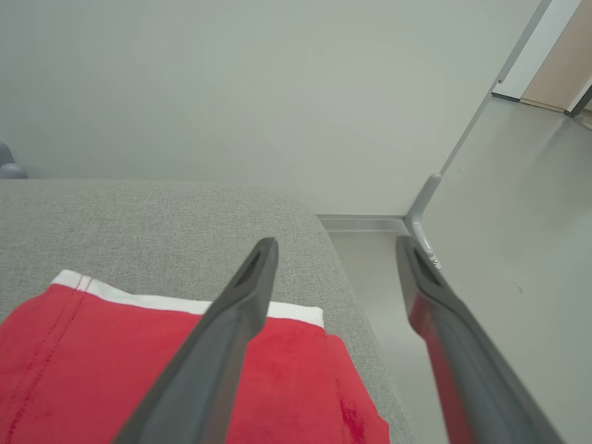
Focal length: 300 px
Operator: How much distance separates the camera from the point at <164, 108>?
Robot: 58 cm
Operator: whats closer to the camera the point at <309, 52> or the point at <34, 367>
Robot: the point at <34, 367>
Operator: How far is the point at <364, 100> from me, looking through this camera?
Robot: 63 cm
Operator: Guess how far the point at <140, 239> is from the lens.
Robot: 28 cm
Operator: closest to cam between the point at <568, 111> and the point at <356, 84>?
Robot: the point at <356, 84>
